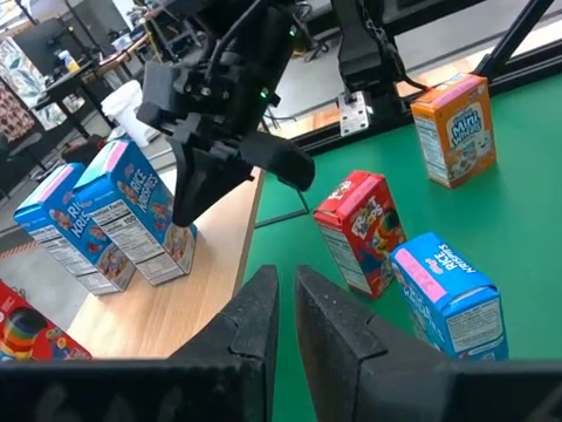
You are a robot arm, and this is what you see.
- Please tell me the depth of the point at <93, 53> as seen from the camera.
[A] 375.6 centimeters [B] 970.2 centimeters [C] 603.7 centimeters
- A
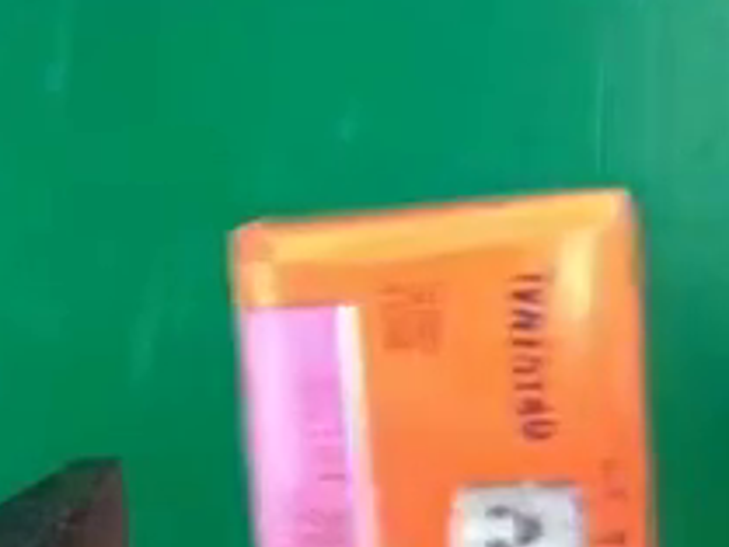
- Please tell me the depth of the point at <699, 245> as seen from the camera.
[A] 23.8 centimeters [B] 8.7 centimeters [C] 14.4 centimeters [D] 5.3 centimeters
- A
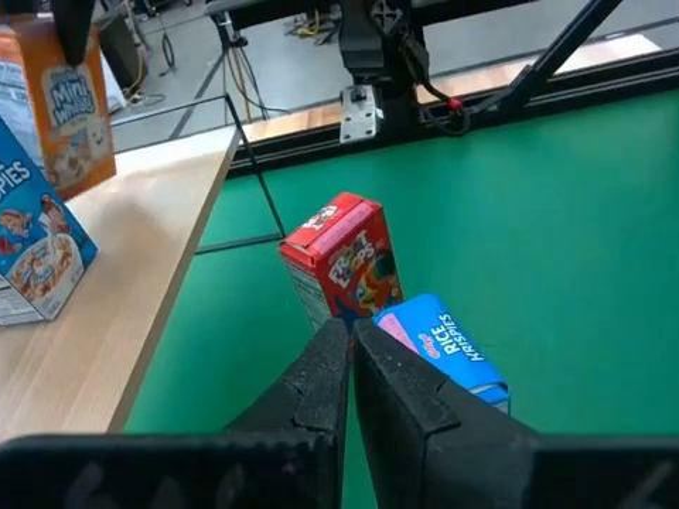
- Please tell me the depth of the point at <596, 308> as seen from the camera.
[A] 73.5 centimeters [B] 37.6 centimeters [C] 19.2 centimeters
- B
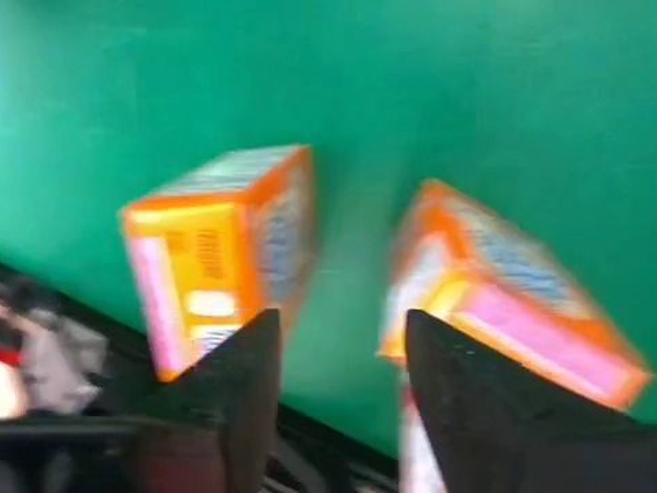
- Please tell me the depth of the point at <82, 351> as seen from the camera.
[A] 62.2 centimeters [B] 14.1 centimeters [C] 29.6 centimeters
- C
